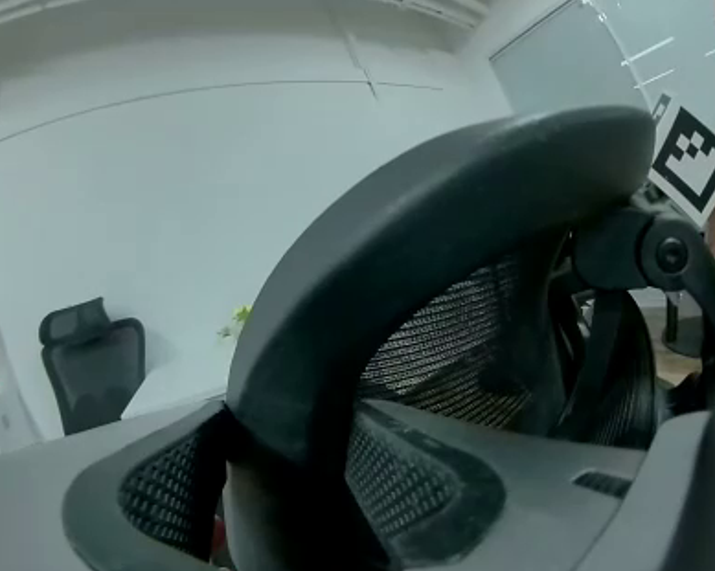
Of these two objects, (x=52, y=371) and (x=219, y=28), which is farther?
(x=219, y=28)

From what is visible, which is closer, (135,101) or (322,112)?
(135,101)

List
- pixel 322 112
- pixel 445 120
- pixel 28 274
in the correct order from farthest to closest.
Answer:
pixel 445 120
pixel 322 112
pixel 28 274

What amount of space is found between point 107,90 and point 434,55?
4.06 meters

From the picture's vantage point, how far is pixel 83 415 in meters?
1.08

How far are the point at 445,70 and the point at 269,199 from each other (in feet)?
11.14

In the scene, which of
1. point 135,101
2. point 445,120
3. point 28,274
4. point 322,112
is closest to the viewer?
point 28,274

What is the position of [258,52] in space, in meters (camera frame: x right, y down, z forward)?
(-0.820, -2.222, 2.018)

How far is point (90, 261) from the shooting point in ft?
4.23

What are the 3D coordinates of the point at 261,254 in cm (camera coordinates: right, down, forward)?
(-67.7, -22.4, 189.9)

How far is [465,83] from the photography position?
11.745 feet

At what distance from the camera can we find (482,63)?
10.752ft

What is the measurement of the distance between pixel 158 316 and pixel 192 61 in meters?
2.20

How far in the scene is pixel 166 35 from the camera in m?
1.58

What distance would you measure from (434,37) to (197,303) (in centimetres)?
487.3

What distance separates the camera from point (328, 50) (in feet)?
7.94

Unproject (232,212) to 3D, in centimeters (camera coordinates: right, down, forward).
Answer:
(-87.8, -53.1, 180.5)

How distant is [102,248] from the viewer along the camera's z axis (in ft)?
4.37

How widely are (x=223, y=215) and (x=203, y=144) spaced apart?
60.8 centimetres

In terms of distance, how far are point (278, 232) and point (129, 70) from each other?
193.7 cm

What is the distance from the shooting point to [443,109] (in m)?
3.19

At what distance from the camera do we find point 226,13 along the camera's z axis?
1889 millimetres

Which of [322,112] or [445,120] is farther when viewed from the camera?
[445,120]
